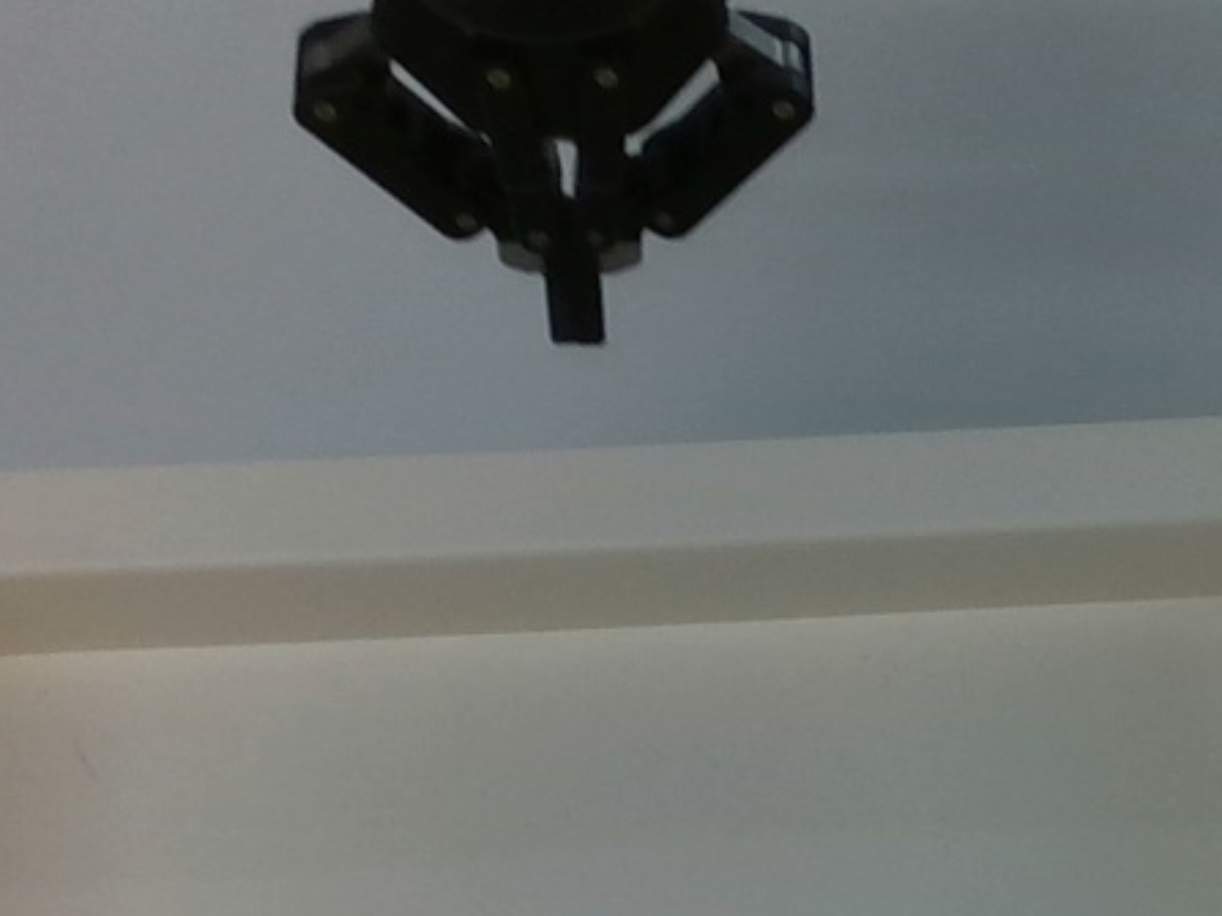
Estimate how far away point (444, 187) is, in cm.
61.3
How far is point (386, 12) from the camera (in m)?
0.57
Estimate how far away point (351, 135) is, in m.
0.60
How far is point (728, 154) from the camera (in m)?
0.61
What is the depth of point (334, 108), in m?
0.59
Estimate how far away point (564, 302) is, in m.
0.65
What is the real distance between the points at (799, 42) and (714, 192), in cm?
4.3
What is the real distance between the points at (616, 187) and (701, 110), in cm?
3.1
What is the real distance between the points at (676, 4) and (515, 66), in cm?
4.2
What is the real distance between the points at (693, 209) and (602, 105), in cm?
4.6
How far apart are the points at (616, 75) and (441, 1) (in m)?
0.05
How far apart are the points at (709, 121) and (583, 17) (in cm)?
7.4
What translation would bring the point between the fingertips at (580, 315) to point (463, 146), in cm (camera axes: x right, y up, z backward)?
-2.4, 3.4, 4.5
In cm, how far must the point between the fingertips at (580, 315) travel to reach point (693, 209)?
6.3
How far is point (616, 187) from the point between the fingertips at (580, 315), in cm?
6.8
